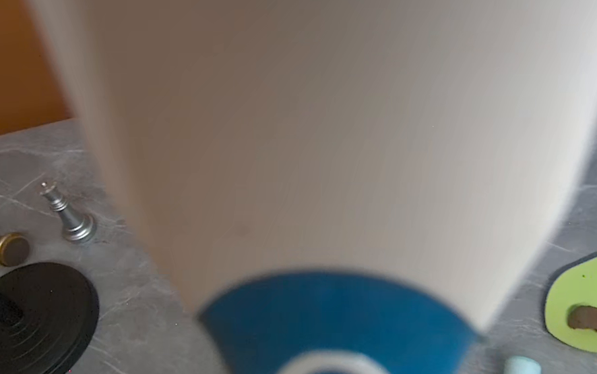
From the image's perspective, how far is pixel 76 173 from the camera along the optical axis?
531 mm

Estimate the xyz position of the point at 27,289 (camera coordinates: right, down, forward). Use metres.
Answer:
(-0.234, 0.085, 0.422)

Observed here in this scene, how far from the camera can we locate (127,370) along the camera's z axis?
380 millimetres

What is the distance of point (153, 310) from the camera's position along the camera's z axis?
1.351ft

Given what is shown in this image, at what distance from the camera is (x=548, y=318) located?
35.0 centimetres

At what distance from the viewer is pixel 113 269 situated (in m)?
0.444

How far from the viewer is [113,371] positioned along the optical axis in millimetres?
381

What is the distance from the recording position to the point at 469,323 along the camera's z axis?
50mm

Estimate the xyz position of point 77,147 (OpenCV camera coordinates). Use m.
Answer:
(-0.250, -0.041, 0.557)

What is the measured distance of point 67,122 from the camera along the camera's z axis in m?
0.588

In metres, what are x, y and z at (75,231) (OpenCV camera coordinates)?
(-0.211, 0.042, 0.462)

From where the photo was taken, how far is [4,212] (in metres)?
0.507
